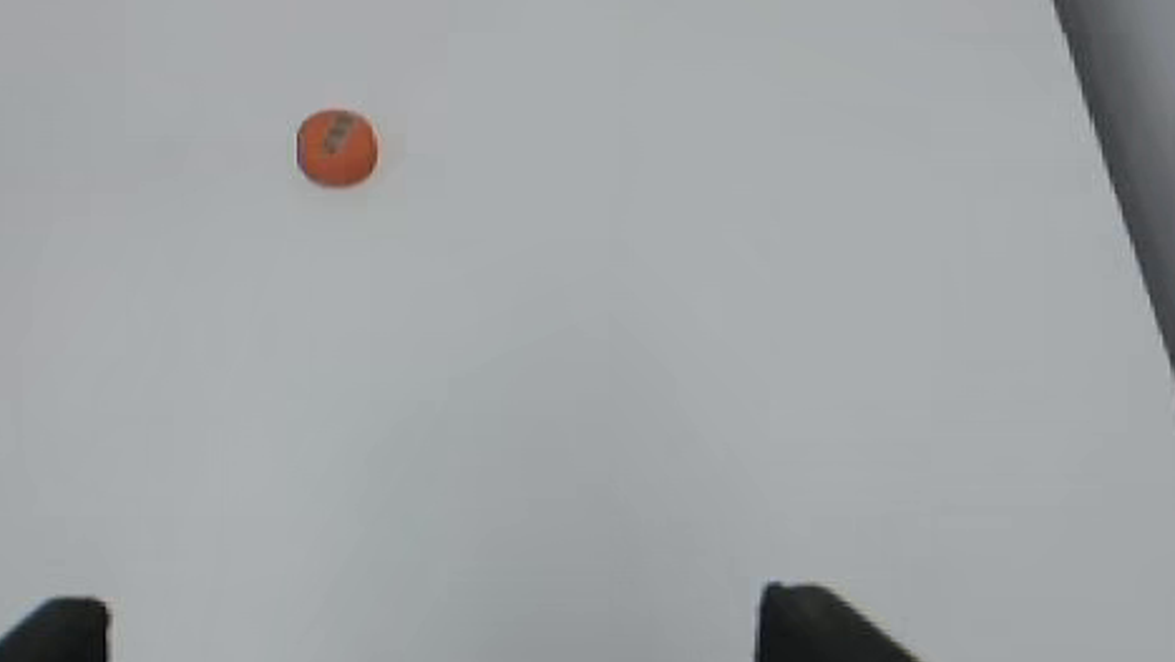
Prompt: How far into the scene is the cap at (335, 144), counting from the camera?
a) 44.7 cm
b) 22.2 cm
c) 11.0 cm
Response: a) 44.7 cm

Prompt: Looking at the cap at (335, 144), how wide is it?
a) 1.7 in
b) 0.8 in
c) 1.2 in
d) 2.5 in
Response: c) 1.2 in

